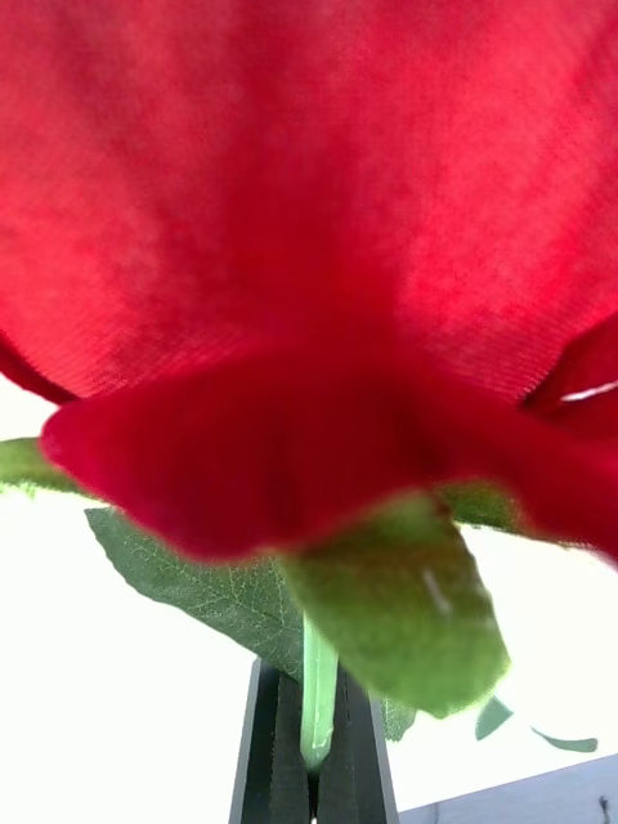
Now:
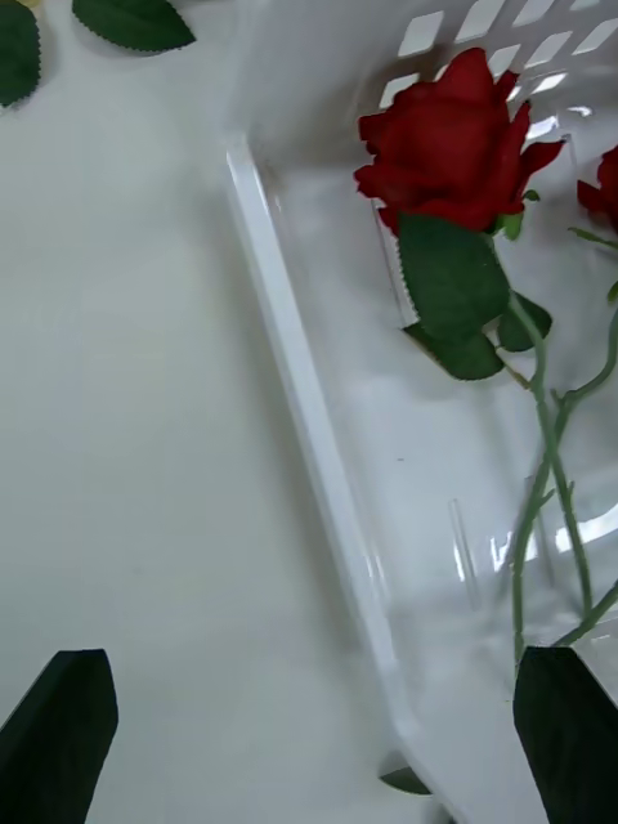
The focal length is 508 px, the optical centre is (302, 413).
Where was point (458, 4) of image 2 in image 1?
out of view
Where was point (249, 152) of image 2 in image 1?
out of view
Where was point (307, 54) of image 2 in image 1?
out of view
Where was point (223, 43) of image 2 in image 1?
out of view
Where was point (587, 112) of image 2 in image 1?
out of view
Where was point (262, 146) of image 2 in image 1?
out of view
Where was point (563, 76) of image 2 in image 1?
out of view
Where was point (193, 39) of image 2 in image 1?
out of view
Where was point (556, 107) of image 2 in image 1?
out of view
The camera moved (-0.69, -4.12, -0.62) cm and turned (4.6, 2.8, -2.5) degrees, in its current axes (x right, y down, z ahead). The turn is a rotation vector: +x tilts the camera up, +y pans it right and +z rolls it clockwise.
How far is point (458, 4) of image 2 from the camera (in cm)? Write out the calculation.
Match in image 1: out of view, so can't triangulate
Estimated depth ≈ 18.4 cm
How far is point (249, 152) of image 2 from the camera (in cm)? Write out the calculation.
Match in image 1: out of view, so can't triangulate
Estimated depth ≈ 22.6 cm
